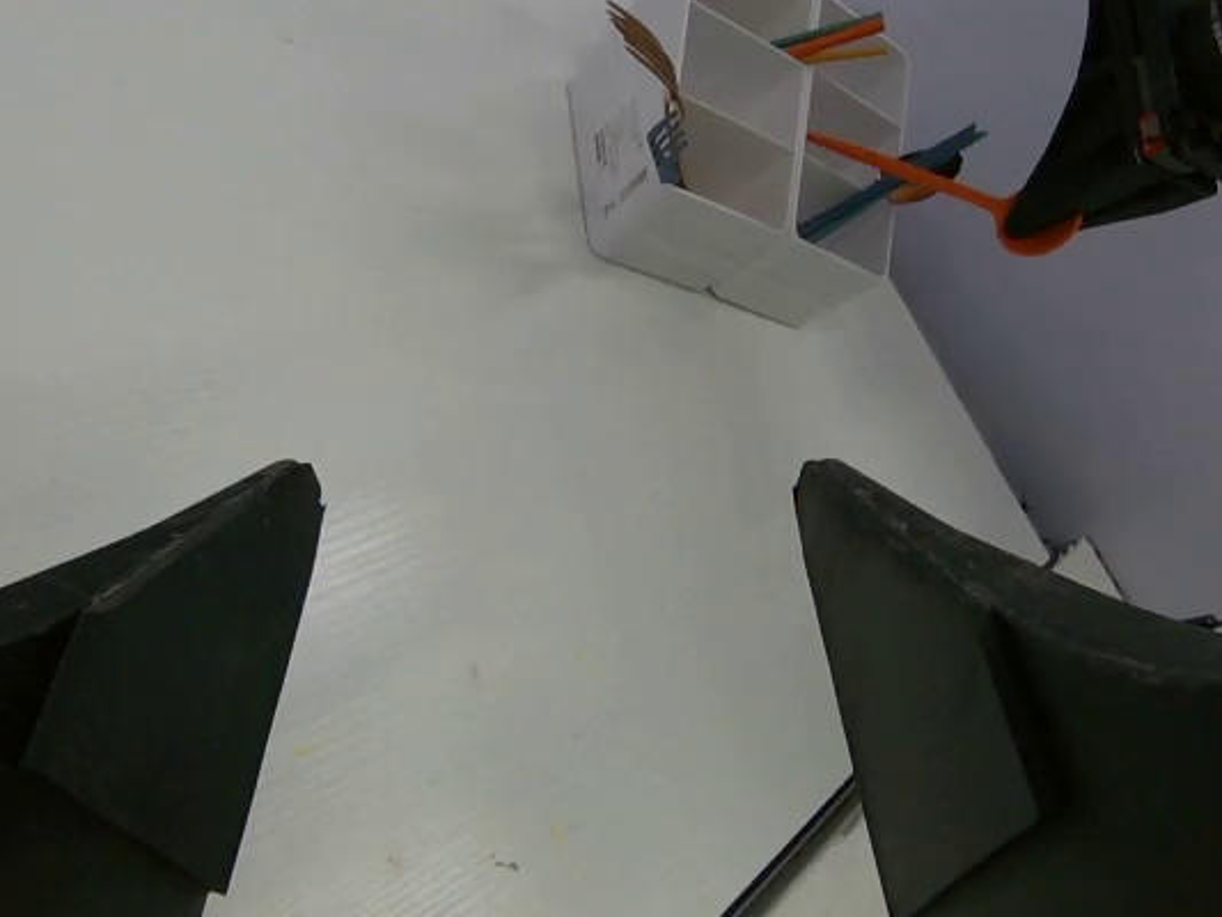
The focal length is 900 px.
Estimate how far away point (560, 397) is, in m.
0.449
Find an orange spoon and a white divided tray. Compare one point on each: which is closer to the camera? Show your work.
Orange spoon: pixel (1028, 246), depth: about 45.0 cm
White divided tray: pixel (716, 234), depth: about 50.4 cm
Compare the depths: 45.0 < 50.4
Answer: orange spoon
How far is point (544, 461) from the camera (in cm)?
42.4
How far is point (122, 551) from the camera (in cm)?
10.3
